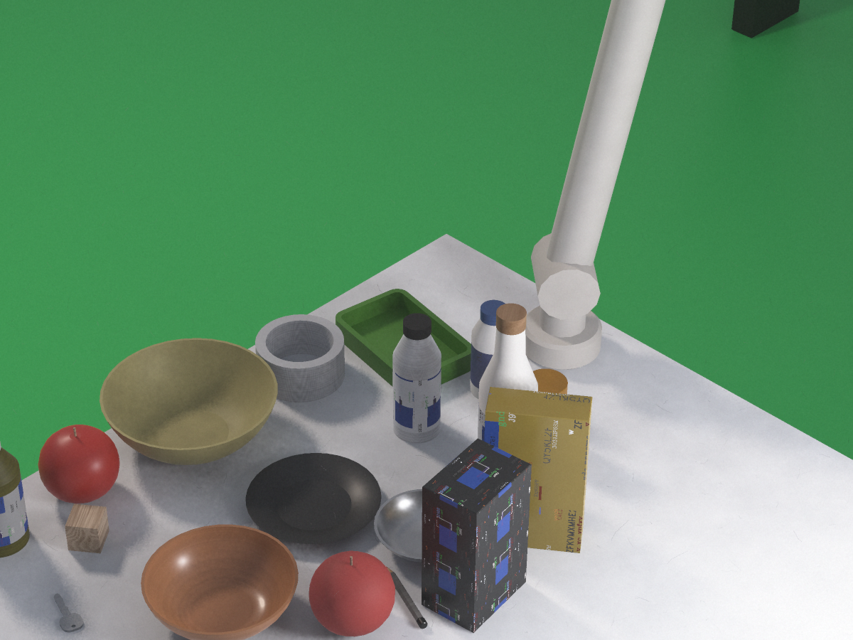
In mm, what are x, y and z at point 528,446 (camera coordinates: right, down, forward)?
(100, 124, 1986)

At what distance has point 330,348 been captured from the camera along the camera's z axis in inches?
90.26

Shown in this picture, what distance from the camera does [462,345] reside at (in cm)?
230.1

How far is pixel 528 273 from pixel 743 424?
1.680m

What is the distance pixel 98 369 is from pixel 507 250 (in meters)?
0.837

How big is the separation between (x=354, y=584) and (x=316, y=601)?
4.2 cm

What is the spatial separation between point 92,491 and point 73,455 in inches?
1.72

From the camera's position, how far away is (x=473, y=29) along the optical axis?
183.08 inches

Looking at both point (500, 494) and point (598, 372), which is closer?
point (500, 494)

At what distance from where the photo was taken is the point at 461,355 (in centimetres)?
228.0

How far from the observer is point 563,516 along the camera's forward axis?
2034 millimetres

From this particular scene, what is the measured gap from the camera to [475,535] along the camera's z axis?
1892 millimetres

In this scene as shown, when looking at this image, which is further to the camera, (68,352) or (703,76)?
(703,76)

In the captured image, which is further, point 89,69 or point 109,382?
point 89,69

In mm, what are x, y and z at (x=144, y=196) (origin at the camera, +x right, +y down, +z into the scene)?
(-569, -249, 4090)

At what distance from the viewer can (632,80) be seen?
2.096m

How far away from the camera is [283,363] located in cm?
223.0

